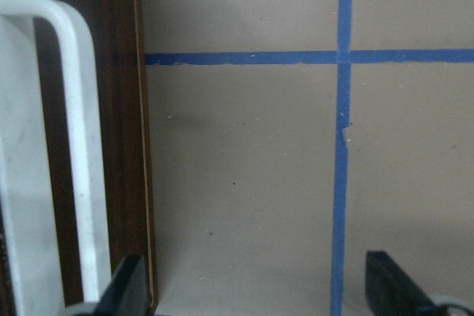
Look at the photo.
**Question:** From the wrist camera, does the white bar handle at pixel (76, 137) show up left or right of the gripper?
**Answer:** Left.

